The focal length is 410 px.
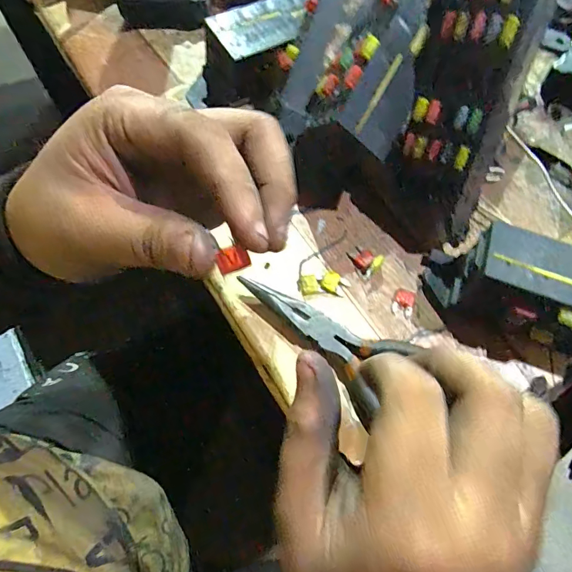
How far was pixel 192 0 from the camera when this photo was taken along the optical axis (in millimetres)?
354

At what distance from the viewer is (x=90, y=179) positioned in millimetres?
147

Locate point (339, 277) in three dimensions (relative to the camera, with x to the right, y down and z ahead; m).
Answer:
(0.032, -0.005, 0.242)

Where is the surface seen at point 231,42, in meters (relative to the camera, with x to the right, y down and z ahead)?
(-0.036, -0.163, 0.276)

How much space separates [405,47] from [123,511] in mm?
396

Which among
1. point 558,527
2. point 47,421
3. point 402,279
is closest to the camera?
point 402,279

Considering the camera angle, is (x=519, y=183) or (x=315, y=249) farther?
(x=519, y=183)

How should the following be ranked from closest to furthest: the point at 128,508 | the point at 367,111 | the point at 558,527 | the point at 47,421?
the point at 367,111 → the point at 128,508 → the point at 47,421 → the point at 558,527

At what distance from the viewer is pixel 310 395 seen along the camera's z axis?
14.0 centimetres

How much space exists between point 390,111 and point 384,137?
14mm

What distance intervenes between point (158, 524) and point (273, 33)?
383 millimetres

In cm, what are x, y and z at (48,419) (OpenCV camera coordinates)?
(-24.0, 13.5, 42.9)

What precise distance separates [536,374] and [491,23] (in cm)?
18.6

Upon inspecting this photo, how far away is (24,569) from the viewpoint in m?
0.208

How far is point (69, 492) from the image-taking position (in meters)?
0.297

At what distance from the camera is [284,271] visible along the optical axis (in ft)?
0.813

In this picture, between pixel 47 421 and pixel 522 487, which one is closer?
pixel 522 487

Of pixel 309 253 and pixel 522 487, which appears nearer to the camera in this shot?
pixel 522 487

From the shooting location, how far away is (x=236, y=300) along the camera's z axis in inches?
9.54

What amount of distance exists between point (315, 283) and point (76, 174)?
0.442 feet

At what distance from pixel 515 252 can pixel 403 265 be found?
0.215ft

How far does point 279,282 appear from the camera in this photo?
0.245 m

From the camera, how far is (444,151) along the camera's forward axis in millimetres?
222
